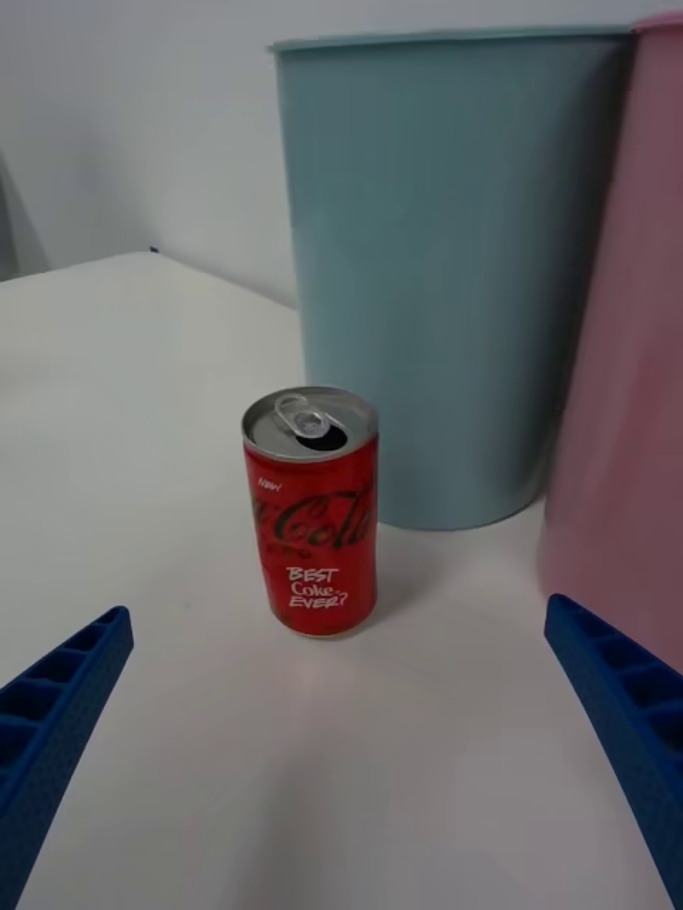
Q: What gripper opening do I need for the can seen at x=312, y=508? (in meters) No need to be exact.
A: ~0.05 m
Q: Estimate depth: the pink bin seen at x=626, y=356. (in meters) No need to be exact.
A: ~0.18 m
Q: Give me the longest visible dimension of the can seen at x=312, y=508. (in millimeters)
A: ~110 mm
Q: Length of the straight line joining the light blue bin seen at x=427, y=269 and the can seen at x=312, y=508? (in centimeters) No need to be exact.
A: ~11 cm
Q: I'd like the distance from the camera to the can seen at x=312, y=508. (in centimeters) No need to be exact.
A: ~21 cm
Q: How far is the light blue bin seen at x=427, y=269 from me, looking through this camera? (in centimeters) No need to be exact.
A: ~22 cm
